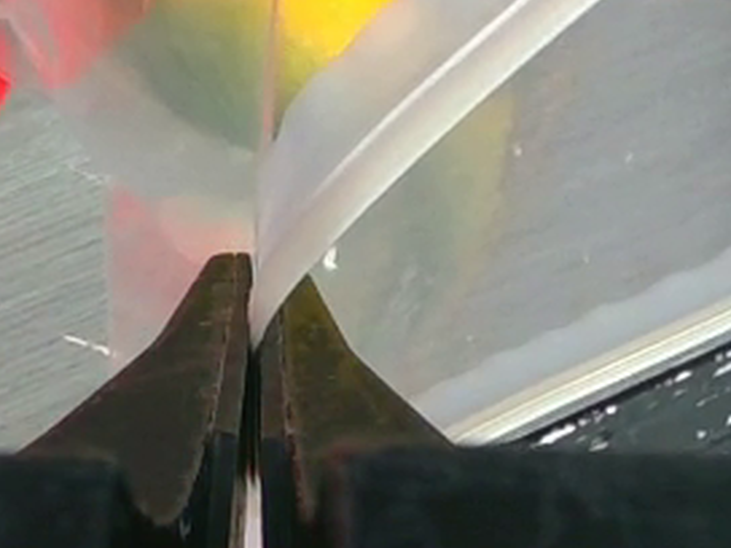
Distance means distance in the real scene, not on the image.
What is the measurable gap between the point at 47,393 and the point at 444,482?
35.1 cm

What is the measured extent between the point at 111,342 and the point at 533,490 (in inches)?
13.54

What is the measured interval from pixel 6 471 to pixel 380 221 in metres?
0.346

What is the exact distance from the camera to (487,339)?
16.84 inches

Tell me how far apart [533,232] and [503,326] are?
41 mm

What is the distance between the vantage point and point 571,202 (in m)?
0.416

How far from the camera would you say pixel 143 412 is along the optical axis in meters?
0.091

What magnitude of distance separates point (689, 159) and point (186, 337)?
35.4 centimetres

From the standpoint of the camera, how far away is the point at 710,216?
0.447 m

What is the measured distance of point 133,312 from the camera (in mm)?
364

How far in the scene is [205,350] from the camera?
0.354 ft

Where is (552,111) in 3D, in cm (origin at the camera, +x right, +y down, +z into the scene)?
(6.8, -6.0, 39.3)

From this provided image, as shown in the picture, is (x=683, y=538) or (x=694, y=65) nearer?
(x=683, y=538)

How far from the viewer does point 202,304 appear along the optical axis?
0.404 ft

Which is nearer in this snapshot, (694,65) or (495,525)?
(495,525)

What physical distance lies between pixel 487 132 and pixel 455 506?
357mm

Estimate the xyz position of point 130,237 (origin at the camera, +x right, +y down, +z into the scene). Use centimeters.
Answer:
(-7.9, -1.2, 35.0)

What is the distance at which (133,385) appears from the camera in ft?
0.320

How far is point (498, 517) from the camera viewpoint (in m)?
0.035

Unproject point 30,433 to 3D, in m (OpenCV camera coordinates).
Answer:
(-0.118, 0.056, 0.370)
